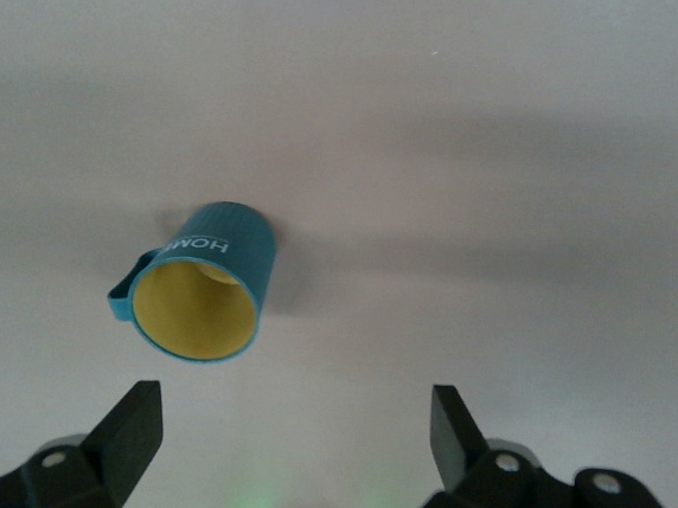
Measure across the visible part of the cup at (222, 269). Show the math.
Actual size ~ 11.9 cm
Endpoints: (154, 346), (266, 221)
Size in the image = sqrt((266 - 154)**2 + (346 - 221)**2) = 168 px
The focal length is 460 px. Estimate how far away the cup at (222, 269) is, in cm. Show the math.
Distance = focal length * actual size / size in the image = 460 * 11.9 / 168 = 32.6 cm
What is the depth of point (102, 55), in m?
0.31
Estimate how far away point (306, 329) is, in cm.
40.7
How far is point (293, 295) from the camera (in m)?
0.39
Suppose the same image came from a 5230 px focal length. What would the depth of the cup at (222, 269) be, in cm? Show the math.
Distance = focal length * actual size / size in the image = 5230 * 11.9 / 168 = 370.5 cm
